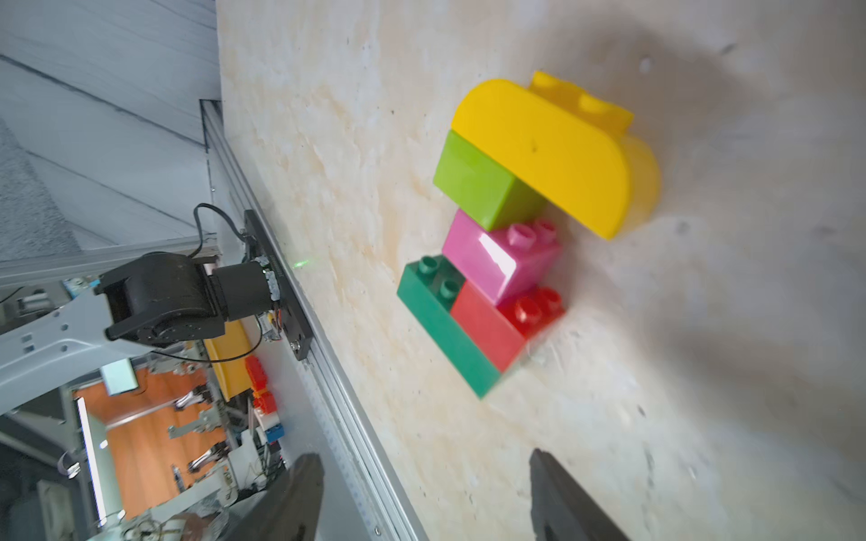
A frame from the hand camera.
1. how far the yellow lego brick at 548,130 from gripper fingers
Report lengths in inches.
3.7
